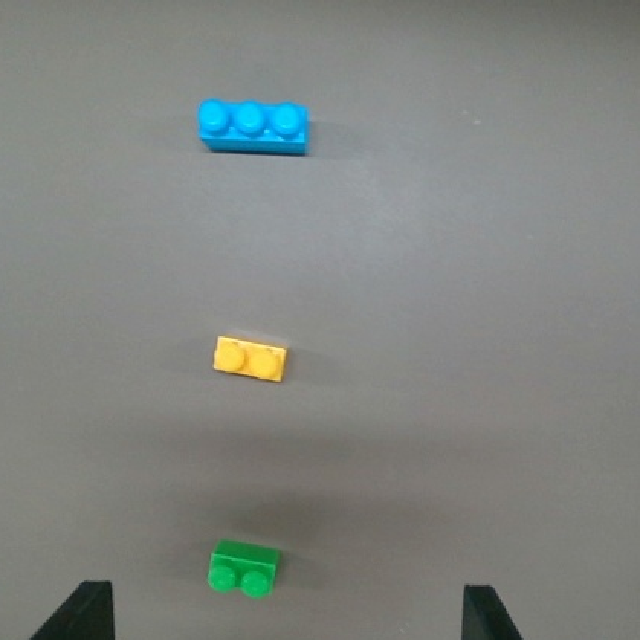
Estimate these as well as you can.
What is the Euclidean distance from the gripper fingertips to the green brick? ~16.9 inches
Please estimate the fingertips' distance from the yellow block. ~15.2 inches
